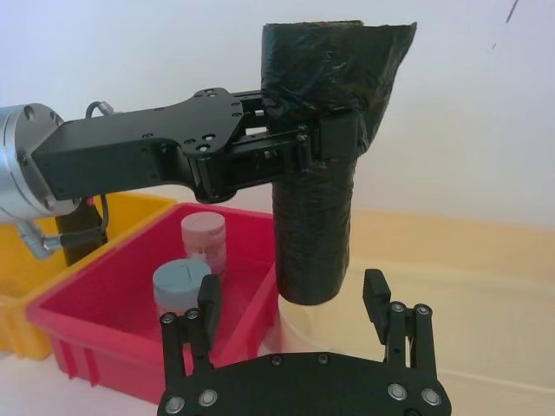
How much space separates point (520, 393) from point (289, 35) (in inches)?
9.78

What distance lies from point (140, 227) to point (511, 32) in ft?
1.52

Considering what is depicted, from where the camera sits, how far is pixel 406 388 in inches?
3.98

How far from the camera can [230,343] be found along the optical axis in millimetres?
243

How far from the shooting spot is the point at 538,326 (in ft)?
1.21

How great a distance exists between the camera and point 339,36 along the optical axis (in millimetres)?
128

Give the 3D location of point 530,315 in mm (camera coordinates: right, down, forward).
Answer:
(285, 122, 383)

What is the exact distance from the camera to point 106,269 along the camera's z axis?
339mm

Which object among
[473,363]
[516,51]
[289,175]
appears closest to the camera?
[289,175]

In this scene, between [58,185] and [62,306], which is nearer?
[58,185]

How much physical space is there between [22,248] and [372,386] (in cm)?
48.2

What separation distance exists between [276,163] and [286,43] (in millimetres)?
47

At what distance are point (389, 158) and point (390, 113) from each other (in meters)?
0.06

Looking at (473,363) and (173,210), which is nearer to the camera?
(473,363)

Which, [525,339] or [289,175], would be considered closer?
[289,175]

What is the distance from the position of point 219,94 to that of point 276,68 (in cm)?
6.7

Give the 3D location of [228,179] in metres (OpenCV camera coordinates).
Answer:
(-0.021, -0.012, 0.140)

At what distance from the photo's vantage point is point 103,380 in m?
0.28

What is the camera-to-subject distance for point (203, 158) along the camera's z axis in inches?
5.07

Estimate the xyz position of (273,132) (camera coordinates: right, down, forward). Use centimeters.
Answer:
(-0.2, -3.4, 15.2)

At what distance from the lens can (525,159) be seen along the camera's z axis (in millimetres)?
409

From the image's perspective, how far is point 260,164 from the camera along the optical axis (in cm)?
14.0

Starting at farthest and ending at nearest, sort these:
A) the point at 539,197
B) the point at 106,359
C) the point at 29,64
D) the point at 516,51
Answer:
the point at 29,64 → the point at 539,197 → the point at 516,51 → the point at 106,359
